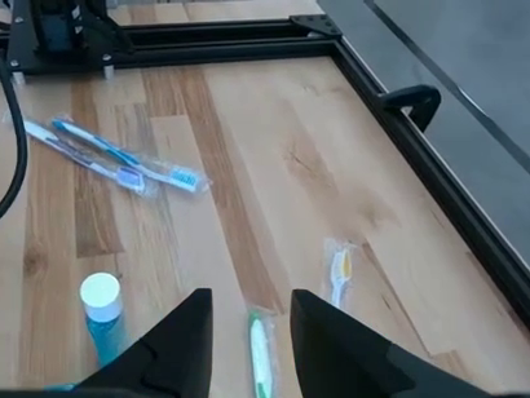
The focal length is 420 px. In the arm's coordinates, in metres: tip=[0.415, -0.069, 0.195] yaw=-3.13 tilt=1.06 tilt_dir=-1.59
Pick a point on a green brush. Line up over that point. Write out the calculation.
Green brush: at (257, 356)
Spot straight below the gripper: below the image
Gap right in the image ~ 0.035 m
Gap up in the image ~ 0.074 m
Image right, in the arm's axes = (cos(yaw), sin(yaw)) = (cos(-3.13), sin(-3.13)) = (-1.000, -0.012)
Image up, in the arm's axes = (-sin(yaw), cos(yaw)) = (0.012, -1.000)
Move = gap right * image right + gap up * image up = 0.035 * (-1.000, -0.012) + 0.074 * (0.012, -1.000) = (-0.034, -0.074) m
New position = tip + move = (0.415, -0.069) + (-0.034, -0.074) = (0.381, -0.143) m
Length of the move = sqrt((-0.034)**2 + (-0.074)**2) = 0.081 m
Lined up to begin with (within 0.02 m)? 0.081 >= 0.02, so no
